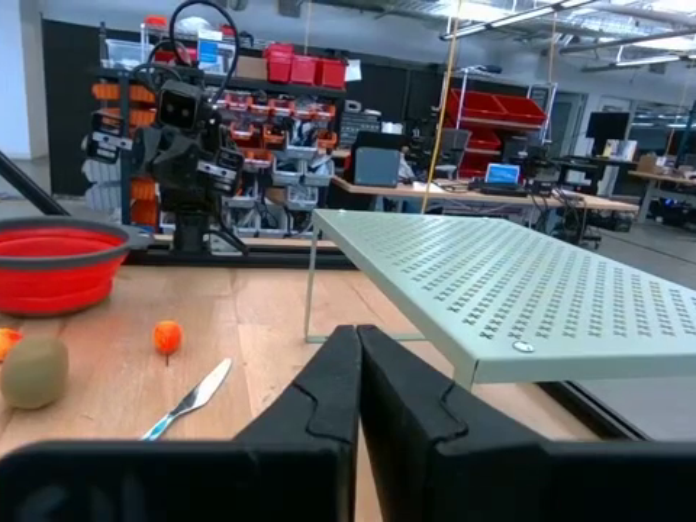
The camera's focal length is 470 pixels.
| nearer item, the surface at 561,102 vs the surface at 614,210 | the surface at 614,210 |
| farther of the surface at 566,206 and the surface at 567,83 | the surface at 567,83 |
| Euclidean the surface at 297,421–the surface at 360,87 | 5.34 meters |
| depth to the surface at 360,87 | 5.05 meters |
